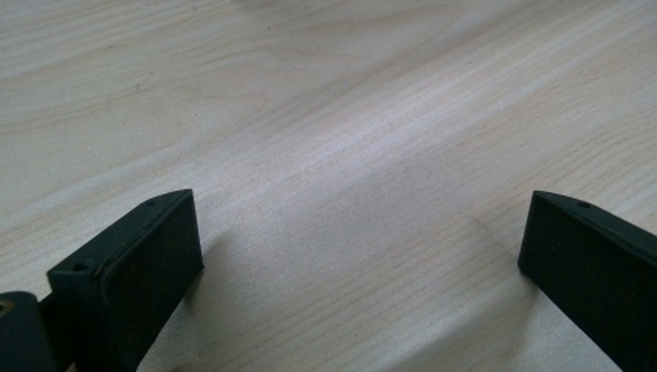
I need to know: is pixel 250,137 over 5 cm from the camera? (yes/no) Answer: yes
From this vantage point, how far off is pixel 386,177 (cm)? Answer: about 11.1 cm
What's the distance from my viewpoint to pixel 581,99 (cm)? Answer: about 12.4 cm
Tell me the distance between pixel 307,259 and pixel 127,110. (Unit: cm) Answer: about 8.7 cm
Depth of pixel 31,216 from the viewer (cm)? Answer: about 10.5 cm
